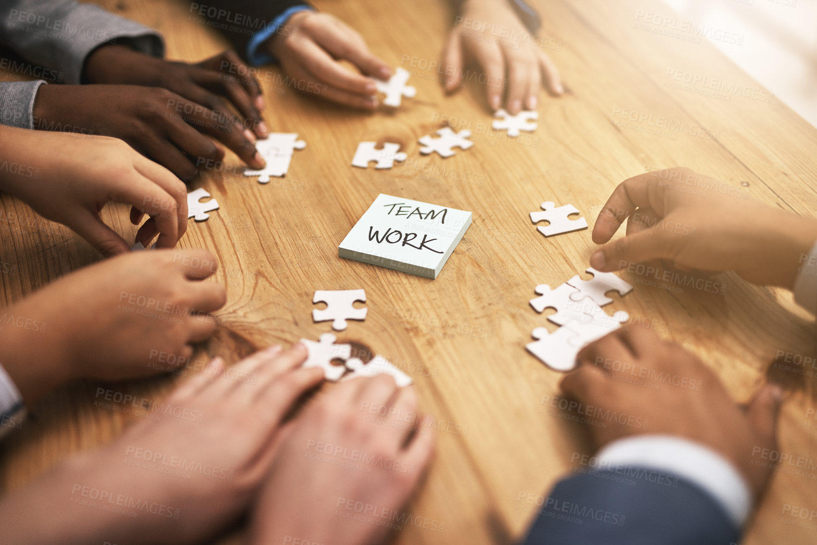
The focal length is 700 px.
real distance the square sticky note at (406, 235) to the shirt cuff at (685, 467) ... 27.2 centimeters
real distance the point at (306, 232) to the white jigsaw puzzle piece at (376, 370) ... 16.5 centimeters
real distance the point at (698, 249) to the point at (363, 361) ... 24.8 centimeters
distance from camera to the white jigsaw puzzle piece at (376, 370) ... 46.9 centimeters
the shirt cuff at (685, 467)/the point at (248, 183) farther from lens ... The point at (248, 183)
